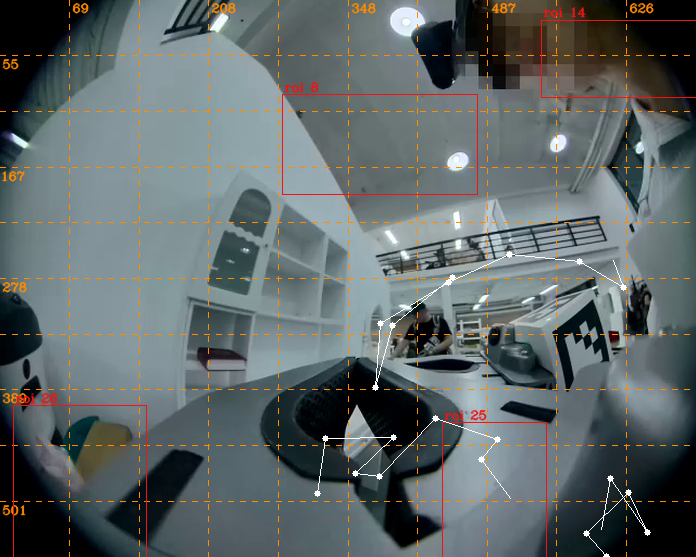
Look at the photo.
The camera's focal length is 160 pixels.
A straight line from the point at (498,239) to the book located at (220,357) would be 5.488m long.
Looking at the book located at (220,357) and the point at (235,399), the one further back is the book located at (220,357).
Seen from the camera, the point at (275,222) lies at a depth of 0.804m.
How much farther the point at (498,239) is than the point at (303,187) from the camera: 2.088m.
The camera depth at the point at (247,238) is 0.667m.
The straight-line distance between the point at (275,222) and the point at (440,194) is 5.185m.
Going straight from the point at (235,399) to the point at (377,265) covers 2.561m.
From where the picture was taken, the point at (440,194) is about 4.292m away.
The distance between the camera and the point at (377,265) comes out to 2.555m.
